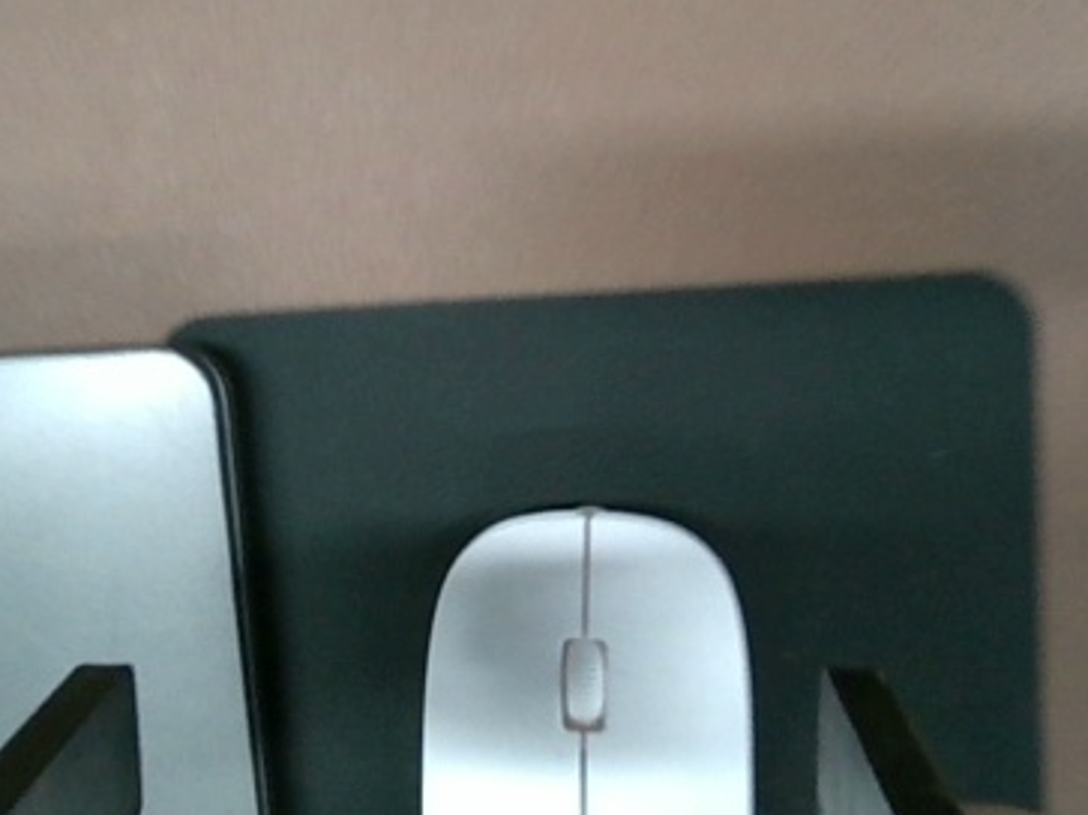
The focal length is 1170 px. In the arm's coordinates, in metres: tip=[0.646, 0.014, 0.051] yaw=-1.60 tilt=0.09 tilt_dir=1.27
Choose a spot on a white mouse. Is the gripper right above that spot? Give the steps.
White mouse: at (585, 762)
Spot straight below the gripper: (517, 623)
Offset right in the picture ≈ 0.012 m
Offset up in the picture ≈ -0.026 m
Picture right, in the arm's axes = (cos(yaw), sin(yaw)) = (cos(-1.60), sin(-1.60)) = (-0.029, -1.000)
Picture up, in the arm's axes = (-sin(yaw), cos(yaw)) = (1.000, -0.029)
Move = offset right * picture right + offset up * picture up = 0.012 * (-0.029, -1.000) + (-0.026) * (1.000, -0.029) = (-0.026, -0.011) m
Target = tip + move = (0.646, 0.014) + (-0.026, -0.011) = (0.620, 0.003) m
Length of the move = sqrt((-0.026)^2 + (-0.011)^2) = 0.028 m
Lined up (within 0.02 m)? 0.028 >= 0.02, so no
